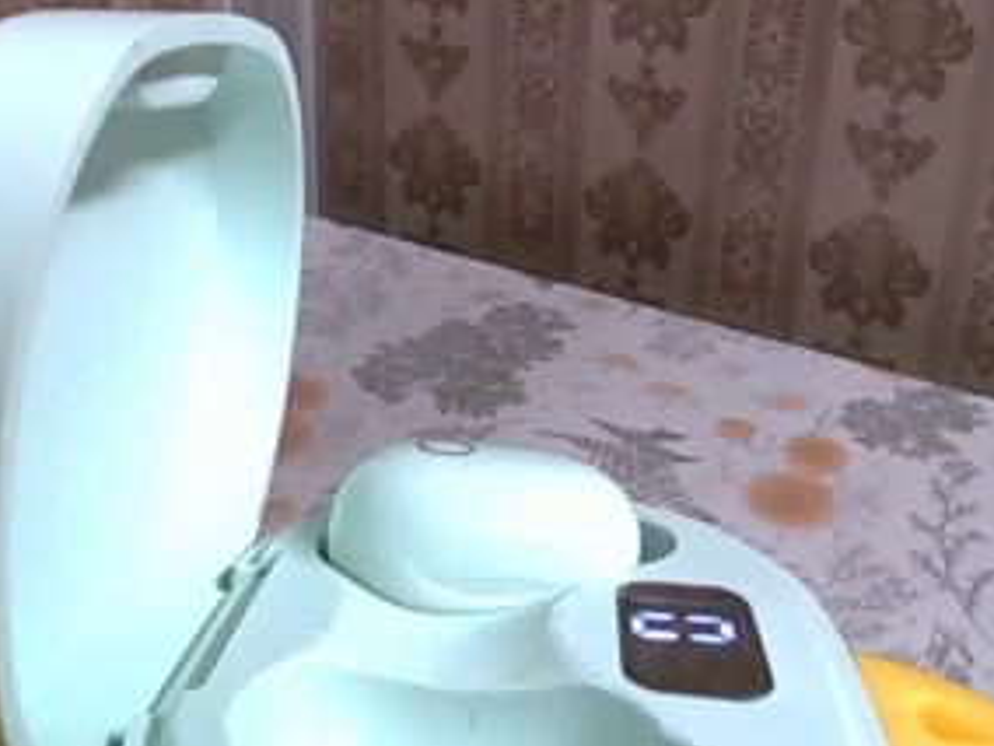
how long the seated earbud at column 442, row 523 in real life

approximately 0.020 meters

